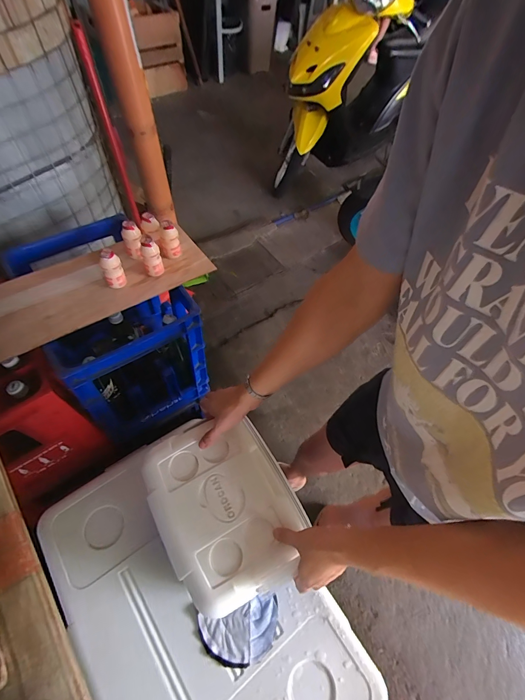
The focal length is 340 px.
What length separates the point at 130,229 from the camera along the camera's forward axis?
28.68 inches

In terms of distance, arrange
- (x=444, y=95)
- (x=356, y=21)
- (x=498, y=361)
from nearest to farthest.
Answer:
1. (x=444, y=95)
2. (x=498, y=361)
3. (x=356, y=21)

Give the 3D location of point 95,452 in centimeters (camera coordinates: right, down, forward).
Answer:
(-44.8, 27.6, 90.5)

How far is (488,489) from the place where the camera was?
0.284 metres

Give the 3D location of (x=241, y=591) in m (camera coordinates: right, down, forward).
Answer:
(-0.030, 0.354, 0.495)

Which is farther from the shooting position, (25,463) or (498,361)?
(25,463)

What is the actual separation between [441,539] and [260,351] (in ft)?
3.993

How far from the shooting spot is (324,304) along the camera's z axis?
1.380ft

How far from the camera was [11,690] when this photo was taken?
27.8cm

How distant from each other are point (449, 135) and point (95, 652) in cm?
99.2

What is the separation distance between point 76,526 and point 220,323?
3.318ft

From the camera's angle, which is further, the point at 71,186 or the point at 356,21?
the point at 356,21

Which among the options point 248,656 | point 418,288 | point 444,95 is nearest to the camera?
point 444,95

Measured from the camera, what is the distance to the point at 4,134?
754mm

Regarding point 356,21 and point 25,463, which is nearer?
point 25,463

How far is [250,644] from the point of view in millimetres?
667

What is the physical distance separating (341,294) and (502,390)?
19.3 cm

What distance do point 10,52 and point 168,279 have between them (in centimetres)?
56.3

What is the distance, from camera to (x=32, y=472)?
2.648 ft

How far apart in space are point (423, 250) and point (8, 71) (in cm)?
95.1

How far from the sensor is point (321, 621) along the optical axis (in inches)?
27.33

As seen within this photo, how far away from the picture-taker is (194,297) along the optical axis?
1690 mm

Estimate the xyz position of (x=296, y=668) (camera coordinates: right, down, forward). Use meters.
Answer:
(0.066, 0.618, 0.654)
